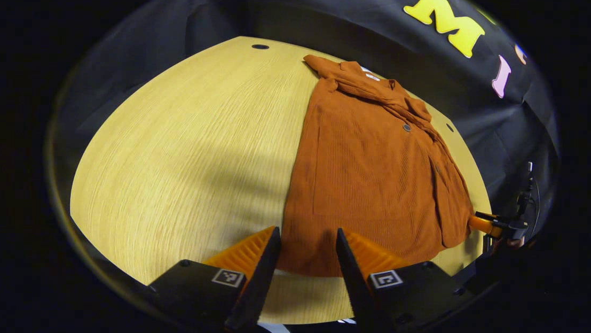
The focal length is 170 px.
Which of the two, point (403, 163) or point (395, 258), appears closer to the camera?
point (395, 258)

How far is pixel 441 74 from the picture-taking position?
387 millimetres

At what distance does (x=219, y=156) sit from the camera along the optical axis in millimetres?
175

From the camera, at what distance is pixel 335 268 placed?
134mm

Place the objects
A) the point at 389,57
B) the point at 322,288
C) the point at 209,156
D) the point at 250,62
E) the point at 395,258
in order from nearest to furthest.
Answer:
the point at 395,258 → the point at 322,288 → the point at 209,156 → the point at 250,62 → the point at 389,57

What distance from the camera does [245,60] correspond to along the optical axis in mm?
322

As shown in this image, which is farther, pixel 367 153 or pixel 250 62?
pixel 250 62

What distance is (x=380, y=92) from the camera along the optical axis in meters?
0.32

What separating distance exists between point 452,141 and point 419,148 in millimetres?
389

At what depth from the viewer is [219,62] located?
0.971ft

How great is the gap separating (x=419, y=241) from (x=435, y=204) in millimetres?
89

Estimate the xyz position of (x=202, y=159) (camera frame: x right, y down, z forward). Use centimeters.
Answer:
(-10.3, -0.8, 16.7)

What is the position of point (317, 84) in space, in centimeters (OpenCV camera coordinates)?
(4.1, -18.5, 30.3)

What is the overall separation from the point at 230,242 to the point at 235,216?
0.03 m

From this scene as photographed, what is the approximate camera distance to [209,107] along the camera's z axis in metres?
0.21

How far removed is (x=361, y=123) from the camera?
267 millimetres

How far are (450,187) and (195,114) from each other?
473mm

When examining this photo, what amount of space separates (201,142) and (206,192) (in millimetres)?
69

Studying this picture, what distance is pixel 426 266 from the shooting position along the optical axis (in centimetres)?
5.6

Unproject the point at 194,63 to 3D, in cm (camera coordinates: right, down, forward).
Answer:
(-24.5, -26.2, 27.3)

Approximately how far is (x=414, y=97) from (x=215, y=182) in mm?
765

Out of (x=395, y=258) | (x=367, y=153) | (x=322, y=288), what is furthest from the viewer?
(x=367, y=153)

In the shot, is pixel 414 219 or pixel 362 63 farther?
pixel 362 63
